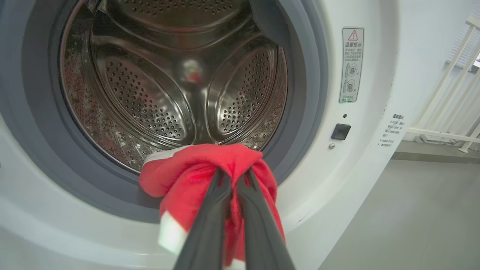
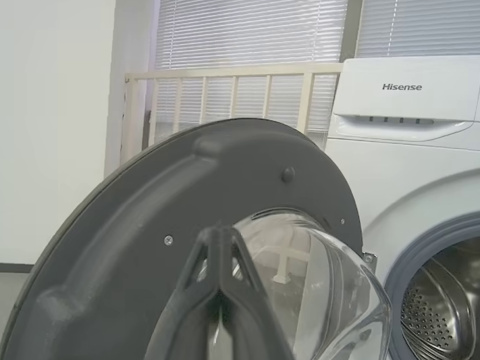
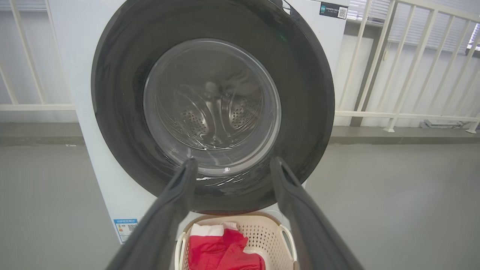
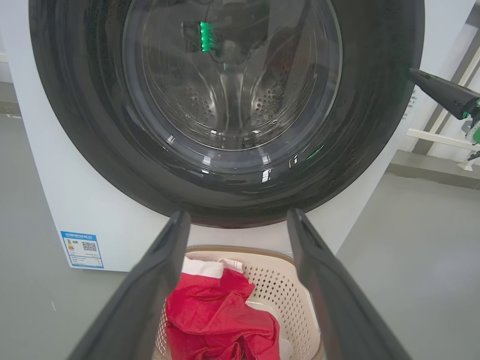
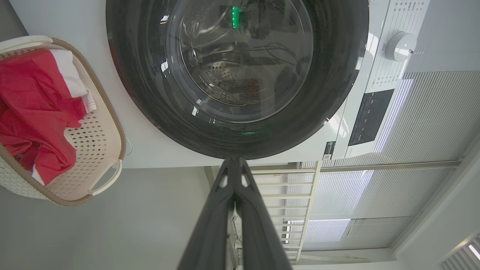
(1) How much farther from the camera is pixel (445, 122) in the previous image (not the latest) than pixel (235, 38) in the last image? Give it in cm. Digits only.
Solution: 113.2
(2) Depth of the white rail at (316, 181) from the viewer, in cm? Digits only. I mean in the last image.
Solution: 190.3
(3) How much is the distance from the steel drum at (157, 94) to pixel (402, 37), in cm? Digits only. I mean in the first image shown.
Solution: 53.0
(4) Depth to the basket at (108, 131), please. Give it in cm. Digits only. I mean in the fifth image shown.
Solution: 47.1
